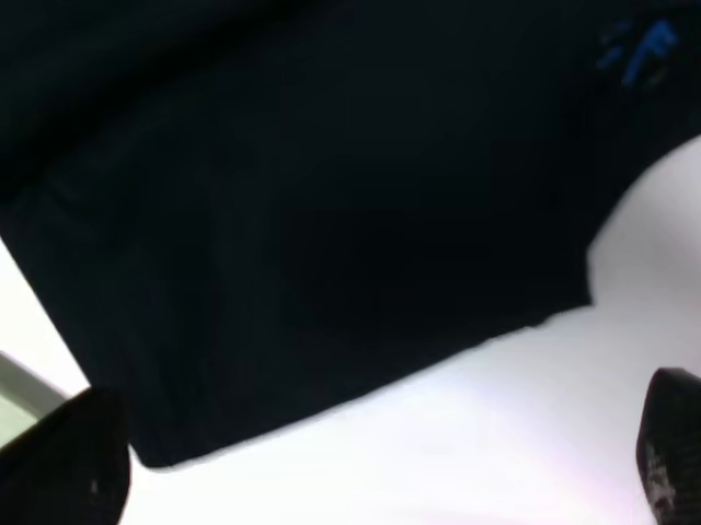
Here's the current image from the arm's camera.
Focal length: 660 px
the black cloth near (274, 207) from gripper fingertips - 14 centimetres
